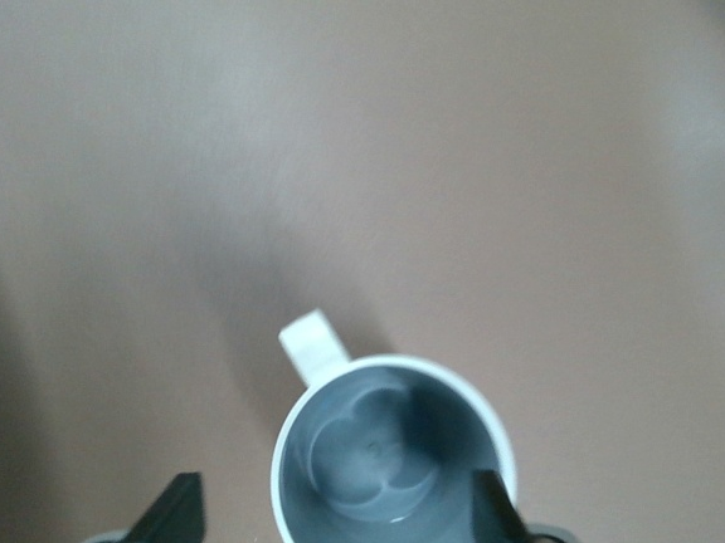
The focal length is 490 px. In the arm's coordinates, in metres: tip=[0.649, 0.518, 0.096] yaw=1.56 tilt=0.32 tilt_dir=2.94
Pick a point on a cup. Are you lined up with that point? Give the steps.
Cup: at (385, 436)
Going straight down, the gripper lands at: (338, 453)
Offset right in the image ≈ 0.025 m
Offset up in the image ≈ 0.008 m
Image right, in the arm's axes = (cos(yaw), sin(yaw)) = (cos(1.56), sin(1.56)) = (0.011, 1.000)
Image up, in the arm's axes = (-sin(yaw), cos(yaw)) = (-1.000, 0.011)
Move = offset right * image right + offset up * image up = 0.025 * (0.011, 1.000) + 0.008 * (-1.000, 0.011) = (-0.008, 0.025) m
Goal = tip + move = (0.649, 0.518) + (-0.008, 0.025) = (0.641, 0.543) m
Distance to move = sqrt((-0.008)^2 + 0.025^2) = 0.026 m
Lined up (within 0.02 m)? 0.026 >= 0.02, so no
